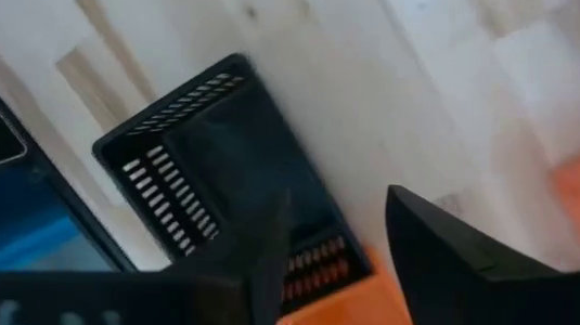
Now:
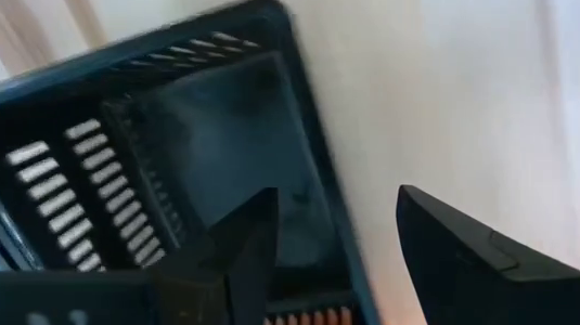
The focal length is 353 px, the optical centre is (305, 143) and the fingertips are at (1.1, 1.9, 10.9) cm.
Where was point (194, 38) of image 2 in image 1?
[198, 86]
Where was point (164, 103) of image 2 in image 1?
[196, 128]
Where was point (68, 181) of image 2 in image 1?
[153, 180]
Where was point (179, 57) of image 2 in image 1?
[193, 99]
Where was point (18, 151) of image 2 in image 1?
[127, 164]
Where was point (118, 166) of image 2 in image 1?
[177, 171]
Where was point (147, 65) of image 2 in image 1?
[178, 106]
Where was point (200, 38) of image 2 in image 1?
[201, 85]
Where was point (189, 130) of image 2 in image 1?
[214, 143]
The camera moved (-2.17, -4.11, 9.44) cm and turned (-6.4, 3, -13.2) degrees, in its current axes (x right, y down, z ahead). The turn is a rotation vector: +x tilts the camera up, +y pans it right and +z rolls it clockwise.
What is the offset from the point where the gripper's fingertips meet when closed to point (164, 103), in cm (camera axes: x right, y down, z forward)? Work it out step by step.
Same point in image 1: (196, 128)
Lens distortion: small
Without the rotation = (196, 128) rotated by (6.4, -3, 13.2) degrees = (185, 60)
Shift in y = 60 − 103 = -43 px
Pixels from centre = 60 − 143 = -83 px
Depth = (focal length × move down − pixels from centre × move ahead) / shift = (353 × (-4.11) − (-83) × 9.44) / (-43) = (-1450.83 − (-783.52)) / (-43) = -667.31 / (-43) = 15.5 cm
Right of the camera = (x − centre x) × depth / focal length = (164 − 305) × 15.5 / 353 = -6.2 cm
Down from the camera = (y − centre y) × depth / focal length = (103 − 143) × 15.5 / 353 = -1.8 cm
From the fingertips = (right, down, depth) − fingertips = (-6.2, -1.8, 15.5) − (1.1, 1.9, 10.9) = (-7.3, -3.7, 4.6) cm
Between the fingers? no
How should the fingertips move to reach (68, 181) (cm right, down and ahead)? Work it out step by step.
Same point in image 1: (153, 180)
Lens distortion: small
Without the rotation = (153, 180) rotated by (6.4, -3, 13.2) degrees = (131, 103)
Shift in y = 103 − 181 = -78 px
Pixels from centre = 103 − 143 = -40 px
Depth = (focal length × move down − pixels from centre × move ahead) / shift = (353 × (-4.11) − (-40) × 9.44) / (-78) = (-1450.83 − (-377.6)) / (-78) = -1073.23 / (-78) = 13.8 cm
Right of the camera = (x − centre x) × depth / focal length = (68 − 305) × 13.8 / 353 = -9.3 cm
Down from the camera = (y − centre y) × depth / focal length = (181 − 143) × 13.8 / 353 = 1.5 cm
From the fingertips = (right, down, depth) − fingertips = (-9.3, 1.5, 13.8) − (1.1, 1.9, 10.9) = (-10.4, -0.4, 2.9) cm
Between the fingers? no
